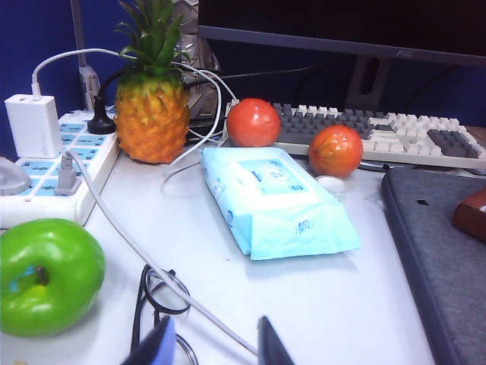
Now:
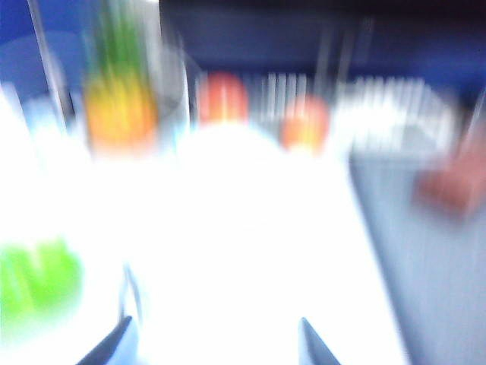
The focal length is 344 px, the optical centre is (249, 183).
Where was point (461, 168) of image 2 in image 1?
out of view
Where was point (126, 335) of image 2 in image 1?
on the gripper
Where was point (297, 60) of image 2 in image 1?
[328, 93]
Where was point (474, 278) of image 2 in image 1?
out of view
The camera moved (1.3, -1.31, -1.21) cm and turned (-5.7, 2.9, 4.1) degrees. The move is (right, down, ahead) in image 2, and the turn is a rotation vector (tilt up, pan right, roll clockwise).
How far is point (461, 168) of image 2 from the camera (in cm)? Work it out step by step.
Match in image 1: out of view, so can't triangulate
Depth by eye ~ 38.7 cm
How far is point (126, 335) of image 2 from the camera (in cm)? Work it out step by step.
Match in image 1: it moves with the camera, so can't triangulate
Depth by eye ~ 8.9 cm
